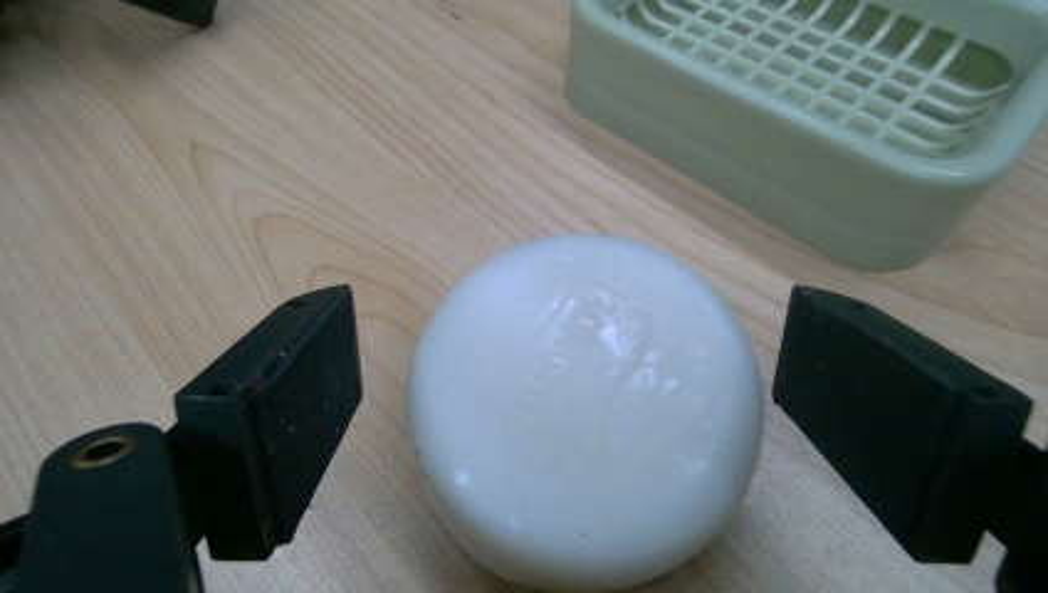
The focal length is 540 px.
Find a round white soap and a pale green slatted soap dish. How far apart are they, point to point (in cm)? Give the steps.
Round white soap: at (587, 379), depth ≈ 9.3 cm
Pale green slatted soap dish: at (900, 122), depth ≈ 14.8 cm
Offset in the image plane ≈ 11.3 cm
Depth offset = 14.8 - 9.3 = 5.5 cm
Straight-line distance = √(offset in the image plane² + depth offset²) = √(11.3² + 5.5²) = 12.6 cm
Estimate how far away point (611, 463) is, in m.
0.086
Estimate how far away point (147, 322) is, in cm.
14.8
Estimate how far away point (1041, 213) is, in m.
0.146
